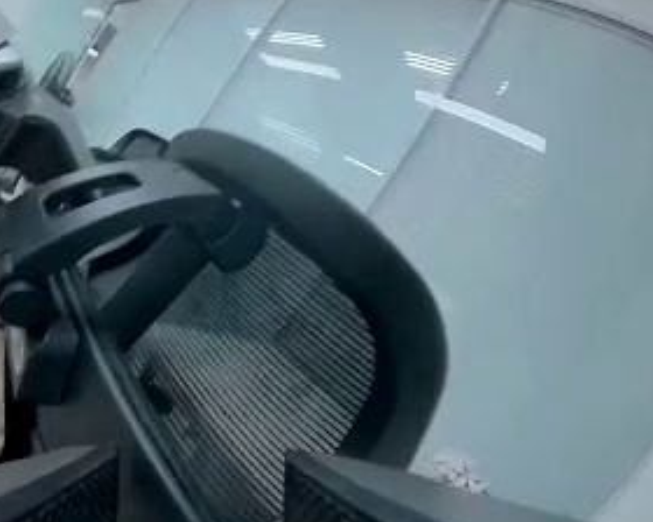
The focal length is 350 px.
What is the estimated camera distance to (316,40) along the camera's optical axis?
155.5 centimetres

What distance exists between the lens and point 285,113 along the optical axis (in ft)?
4.97

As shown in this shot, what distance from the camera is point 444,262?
1.10 meters

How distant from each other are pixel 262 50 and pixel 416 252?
52.38 inches

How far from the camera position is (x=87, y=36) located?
3142 mm

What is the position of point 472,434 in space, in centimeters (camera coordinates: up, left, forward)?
(-45.9, -42.1, 93.7)

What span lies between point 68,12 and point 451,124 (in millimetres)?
4313

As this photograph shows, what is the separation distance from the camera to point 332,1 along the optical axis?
1.58 meters

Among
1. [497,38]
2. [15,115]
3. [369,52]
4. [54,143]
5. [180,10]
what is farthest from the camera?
[180,10]

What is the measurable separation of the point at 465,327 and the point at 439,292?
124mm

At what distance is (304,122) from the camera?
145.9 cm

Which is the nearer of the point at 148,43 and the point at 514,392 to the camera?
the point at 514,392

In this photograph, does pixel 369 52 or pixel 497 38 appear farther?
pixel 369 52

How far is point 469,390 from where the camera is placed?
975 mm

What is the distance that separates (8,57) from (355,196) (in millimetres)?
1165

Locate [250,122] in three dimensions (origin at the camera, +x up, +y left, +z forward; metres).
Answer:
(0.655, 0.327, 1.590)

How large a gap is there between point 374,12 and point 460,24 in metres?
0.39

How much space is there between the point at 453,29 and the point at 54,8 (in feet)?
13.63

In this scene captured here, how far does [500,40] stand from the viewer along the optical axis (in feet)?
3.90

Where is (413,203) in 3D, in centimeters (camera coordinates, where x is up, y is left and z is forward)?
(18.2, -28.4, 118.5)

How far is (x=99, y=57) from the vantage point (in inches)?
111.69

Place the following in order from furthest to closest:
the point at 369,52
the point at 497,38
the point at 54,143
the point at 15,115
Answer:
1. the point at 369,52
2. the point at 497,38
3. the point at 54,143
4. the point at 15,115

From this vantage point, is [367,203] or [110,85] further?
[110,85]
